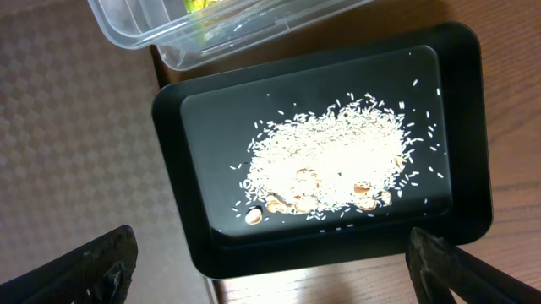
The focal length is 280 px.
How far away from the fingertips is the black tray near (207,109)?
199 mm away.
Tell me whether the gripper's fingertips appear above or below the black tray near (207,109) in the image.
In the image, the gripper's fingertips are below the black tray near (207,109).
